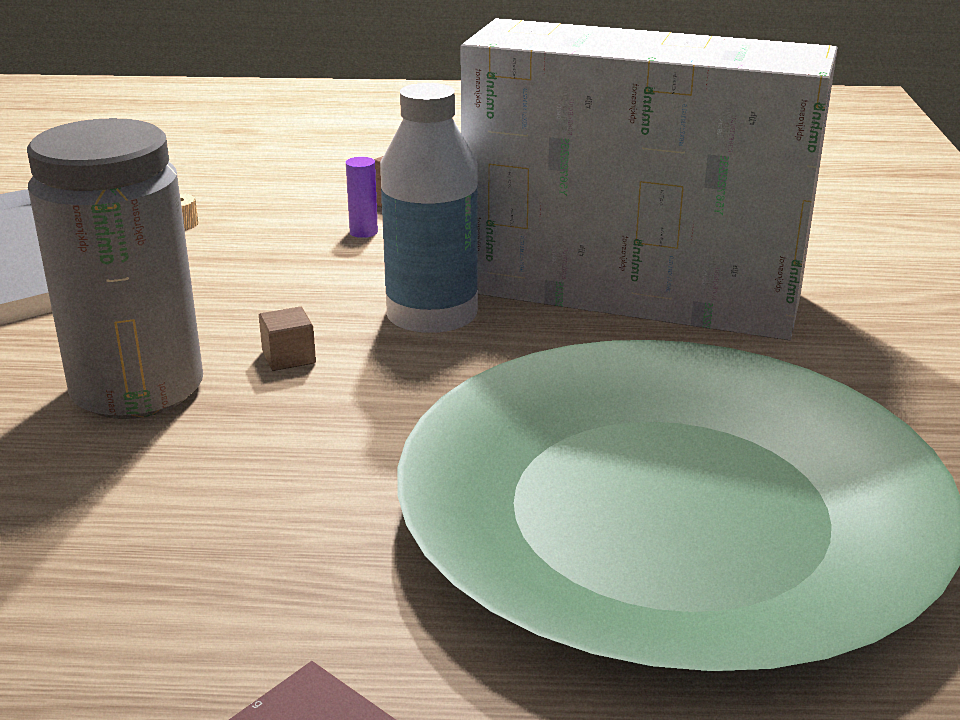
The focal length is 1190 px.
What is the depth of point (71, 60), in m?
3.42
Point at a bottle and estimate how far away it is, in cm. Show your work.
Position in the image: (429, 215)
Edges: (428, 83), (428, 332)
Span in pixels = 332 - 83 = 249 px
True span ≈ 14.1 cm
Distance from the camera = focal length × true span / span in pixels = 1190 × 14.1 / 249 = 67.4 cm
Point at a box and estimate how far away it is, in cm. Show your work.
Position in the image: (645, 170)
Edges: (467, 142), (815, 193)
Span in pixels = √((815 - 467)² + (193 - 142)²) = 352 px
True span ≈ 19.7 cm
Distance from the camera = focal length × true span / span in pixels = 1190 × 19.7 / 352 = 66.6 cm
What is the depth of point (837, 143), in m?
0.98
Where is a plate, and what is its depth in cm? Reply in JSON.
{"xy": [681, 505], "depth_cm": 54.2}
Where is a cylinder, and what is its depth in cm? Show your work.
Position in the image: (361, 196)
Edges: (359, 157), (364, 237)
Span in pixels = √((364 - 359)² + (237 - 157)²) = 80 px
True span ≈ 5.4 cm
Distance from the camera = focal length × true span / span in pixels = 1190 × 5.4 / 80 = 80.3 cm
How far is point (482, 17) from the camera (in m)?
3.22
